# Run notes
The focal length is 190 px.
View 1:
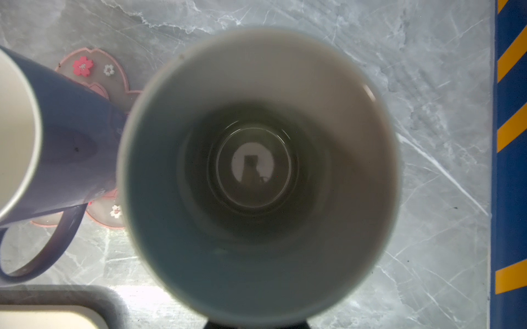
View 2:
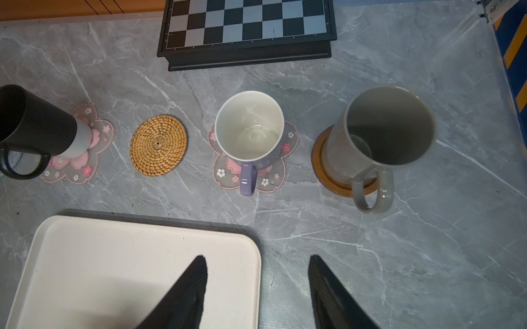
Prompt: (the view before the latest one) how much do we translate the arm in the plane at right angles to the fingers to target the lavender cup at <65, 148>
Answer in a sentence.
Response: The alignment correction needed for the lavender cup at <65, 148> in the gripper's frame is 3.7in to the left and 2.0in up.

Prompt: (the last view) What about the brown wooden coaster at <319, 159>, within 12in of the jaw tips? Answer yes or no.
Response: yes

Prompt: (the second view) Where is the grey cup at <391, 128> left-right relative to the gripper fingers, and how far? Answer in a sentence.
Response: Taken left-right from the claw, the grey cup at <391, 128> is located 6.4in to the right.

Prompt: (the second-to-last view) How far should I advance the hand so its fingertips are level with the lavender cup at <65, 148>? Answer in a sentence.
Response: In the gripper's forward direction, the gap from the tips to the lavender cup at <65, 148> measures 0.9in.

